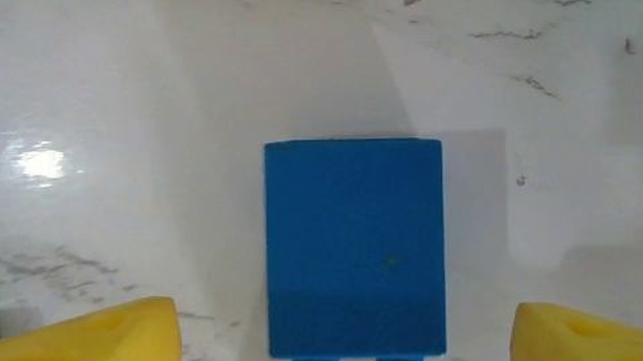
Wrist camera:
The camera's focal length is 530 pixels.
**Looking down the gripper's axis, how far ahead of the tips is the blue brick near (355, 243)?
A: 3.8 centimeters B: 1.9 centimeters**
B

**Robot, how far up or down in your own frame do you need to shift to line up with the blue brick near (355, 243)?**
0.4 centimeters up

